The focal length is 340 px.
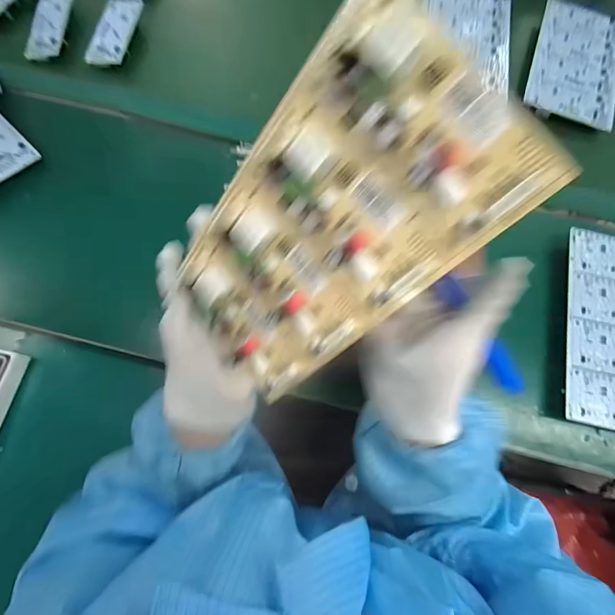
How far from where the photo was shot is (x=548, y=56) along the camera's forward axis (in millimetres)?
475

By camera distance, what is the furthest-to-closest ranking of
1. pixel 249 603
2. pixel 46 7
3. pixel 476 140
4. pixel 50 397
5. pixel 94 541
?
pixel 46 7 → pixel 50 397 → pixel 94 541 → pixel 249 603 → pixel 476 140

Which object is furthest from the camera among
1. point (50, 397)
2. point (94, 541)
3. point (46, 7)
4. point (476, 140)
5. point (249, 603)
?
point (46, 7)

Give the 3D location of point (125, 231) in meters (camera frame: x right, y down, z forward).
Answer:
(-0.330, -0.138, 0.632)

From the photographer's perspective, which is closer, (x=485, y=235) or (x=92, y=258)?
(x=485, y=235)

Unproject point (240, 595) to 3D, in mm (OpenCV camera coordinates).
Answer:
(-37, 161, 188)

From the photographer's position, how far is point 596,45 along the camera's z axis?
0.48 metres

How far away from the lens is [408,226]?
0.17 meters

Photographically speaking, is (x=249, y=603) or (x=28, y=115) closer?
(x=249, y=603)

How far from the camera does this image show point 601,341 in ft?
1.19

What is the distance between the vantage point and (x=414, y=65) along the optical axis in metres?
0.15

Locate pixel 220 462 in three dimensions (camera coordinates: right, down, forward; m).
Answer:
(-0.068, 0.121, 0.266)

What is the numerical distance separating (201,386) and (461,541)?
0.24 metres

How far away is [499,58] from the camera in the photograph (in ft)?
1.58

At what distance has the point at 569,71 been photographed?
468 millimetres

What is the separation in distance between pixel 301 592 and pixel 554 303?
392 mm

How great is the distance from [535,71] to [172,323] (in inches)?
22.38

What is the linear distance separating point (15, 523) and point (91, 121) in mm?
562

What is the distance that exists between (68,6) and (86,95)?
11.8 centimetres

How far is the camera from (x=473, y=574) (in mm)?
261

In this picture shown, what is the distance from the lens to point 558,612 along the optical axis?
0.19m

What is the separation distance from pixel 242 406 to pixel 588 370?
0.36 meters

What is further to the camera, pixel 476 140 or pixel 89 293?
pixel 89 293
